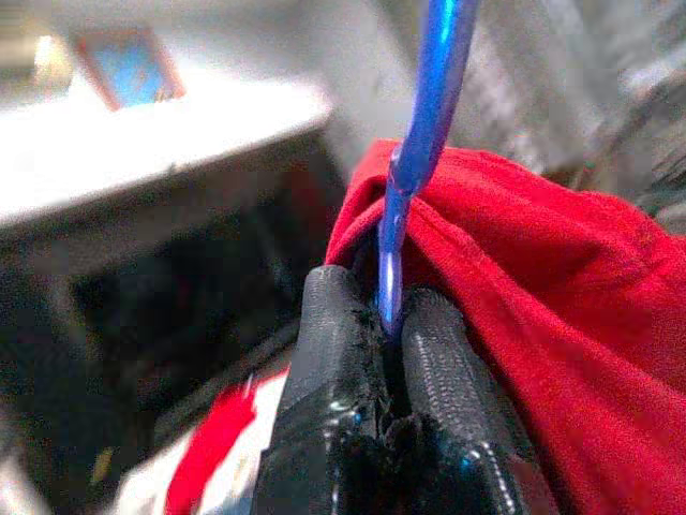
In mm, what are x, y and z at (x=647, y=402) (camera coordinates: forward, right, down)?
(81, 57, 28)

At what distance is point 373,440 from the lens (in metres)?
0.057

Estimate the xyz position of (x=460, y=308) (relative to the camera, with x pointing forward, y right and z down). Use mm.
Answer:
(87, 23, 11)

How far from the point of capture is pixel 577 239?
0.333 feet

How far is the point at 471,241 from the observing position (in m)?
0.093

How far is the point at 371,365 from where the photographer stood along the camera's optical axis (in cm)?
6.4

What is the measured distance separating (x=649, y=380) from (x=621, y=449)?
0.050 feet

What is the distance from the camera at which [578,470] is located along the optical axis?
0.076 metres

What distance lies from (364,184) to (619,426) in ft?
0.237

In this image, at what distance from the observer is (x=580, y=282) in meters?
0.104

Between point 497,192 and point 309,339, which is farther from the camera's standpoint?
point 497,192

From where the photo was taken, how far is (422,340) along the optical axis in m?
0.070

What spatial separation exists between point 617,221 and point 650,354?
0.038 metres

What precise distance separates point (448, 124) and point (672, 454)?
0.235 feet

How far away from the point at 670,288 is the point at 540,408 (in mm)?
54

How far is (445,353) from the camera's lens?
0.067 meters

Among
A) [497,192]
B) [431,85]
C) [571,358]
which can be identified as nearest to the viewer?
[431,85]

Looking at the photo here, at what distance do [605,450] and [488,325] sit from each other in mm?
29

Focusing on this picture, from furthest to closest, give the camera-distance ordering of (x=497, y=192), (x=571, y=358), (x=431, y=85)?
1. (x=497, y=192)
2. (x=571, y=358)
3. (x=431, y=85)

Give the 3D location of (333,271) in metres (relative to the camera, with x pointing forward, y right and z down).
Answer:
(0.085, -0.002, 0.003)

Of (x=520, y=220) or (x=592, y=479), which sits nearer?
(x=592, y=479)

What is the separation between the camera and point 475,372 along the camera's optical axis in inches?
2.53

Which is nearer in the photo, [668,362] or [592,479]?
[592,479]
